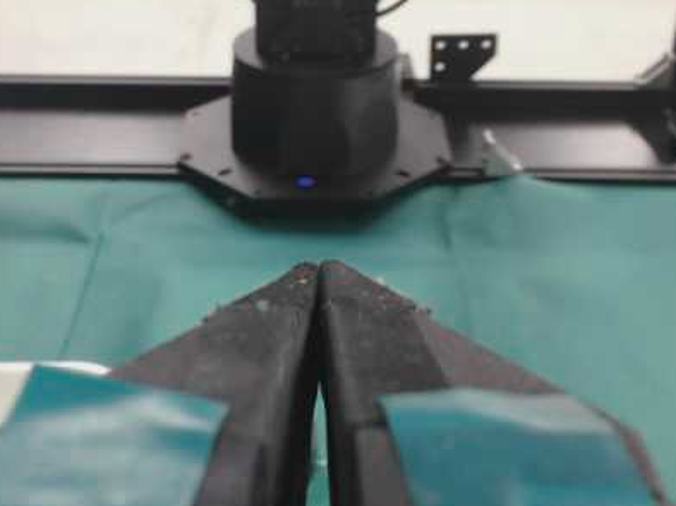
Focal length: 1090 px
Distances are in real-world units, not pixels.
range pixel column 91, row 177 to pixel column 105, row 306	168 mm.
sensor-to-pixel column 395, row 172 distance	788 mm.
distance from pixel column 169, row 102 to pixel column 558, row 321	417 mm.
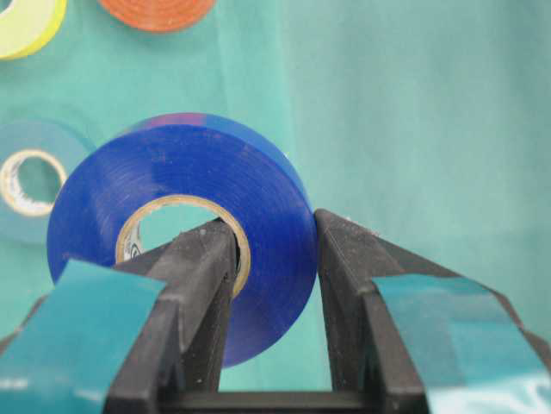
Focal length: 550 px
range pixel column 492, row 147 to pixel column 52, row 107	277 mm.
sensor-to-pixel column 523, row 153 distance	358 mm.
distance from pixel column 24, row 189 to pixel column 526, row 104	320 mm.
